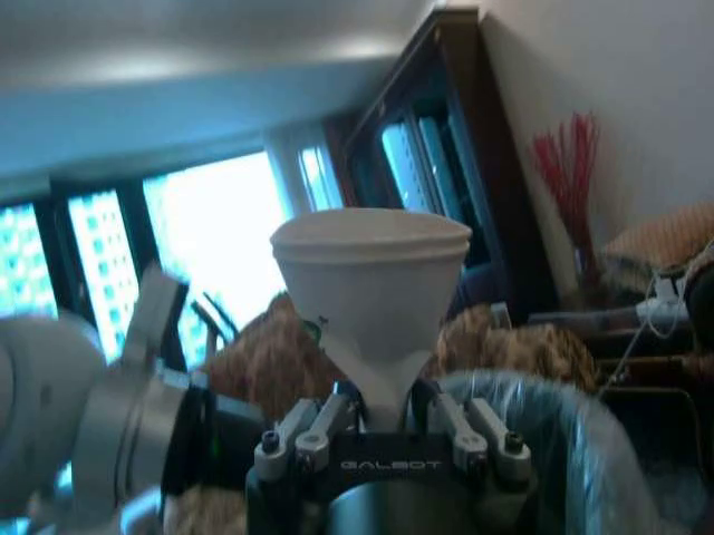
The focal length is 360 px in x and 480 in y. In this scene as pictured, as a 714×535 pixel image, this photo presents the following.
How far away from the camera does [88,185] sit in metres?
2.676

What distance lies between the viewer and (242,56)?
2.320 metres

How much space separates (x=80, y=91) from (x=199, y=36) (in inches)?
26.66

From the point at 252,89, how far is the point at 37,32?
1.137 metres

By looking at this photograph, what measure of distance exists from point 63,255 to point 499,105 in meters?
3.086

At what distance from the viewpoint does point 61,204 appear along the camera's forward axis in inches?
100.22

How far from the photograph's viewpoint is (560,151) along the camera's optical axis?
2.080 metres

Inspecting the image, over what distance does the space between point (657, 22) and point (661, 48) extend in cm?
9.0

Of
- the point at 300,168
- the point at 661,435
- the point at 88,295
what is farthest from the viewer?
the point at 300,168

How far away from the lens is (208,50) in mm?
2207

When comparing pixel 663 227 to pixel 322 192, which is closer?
pixel 663 227

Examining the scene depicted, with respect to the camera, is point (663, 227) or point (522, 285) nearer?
point (663, 227)

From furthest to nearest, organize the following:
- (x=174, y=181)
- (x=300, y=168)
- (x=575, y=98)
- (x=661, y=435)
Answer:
(x=300, y=168) > (x=174, y=181) > (x=575, y=98) > (x=661, y=435)

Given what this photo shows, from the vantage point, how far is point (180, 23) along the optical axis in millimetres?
2088

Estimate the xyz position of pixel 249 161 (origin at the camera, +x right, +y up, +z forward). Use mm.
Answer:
(-1002, 747, 3264)

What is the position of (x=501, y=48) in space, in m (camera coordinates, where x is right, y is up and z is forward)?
(0.929, 1.104, 2.386)

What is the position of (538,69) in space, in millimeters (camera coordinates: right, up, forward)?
(1086, 926, 2209)

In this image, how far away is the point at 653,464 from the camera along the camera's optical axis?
1426 millimetres

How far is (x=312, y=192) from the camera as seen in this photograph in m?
3.494

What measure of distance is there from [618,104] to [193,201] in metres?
2.949

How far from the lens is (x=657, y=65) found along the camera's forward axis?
172.1 centimetres

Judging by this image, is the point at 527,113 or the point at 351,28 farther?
the point at 351,28

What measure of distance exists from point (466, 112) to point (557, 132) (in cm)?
53.6
